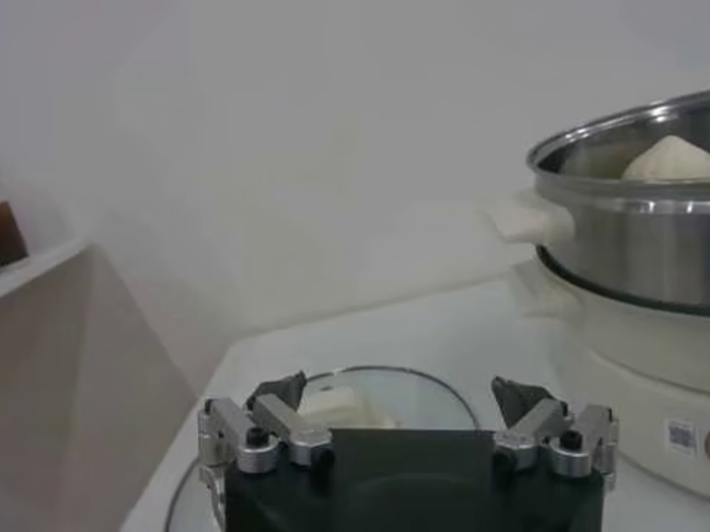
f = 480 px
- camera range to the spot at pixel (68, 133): 0.663 metres
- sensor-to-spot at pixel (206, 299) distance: 0.738 metres
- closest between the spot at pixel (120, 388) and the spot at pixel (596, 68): the spot at pixel (596, 68)
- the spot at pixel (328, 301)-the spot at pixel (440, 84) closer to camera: the spot at pixel (440, 84)
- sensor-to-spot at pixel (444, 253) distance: 0.675 metres
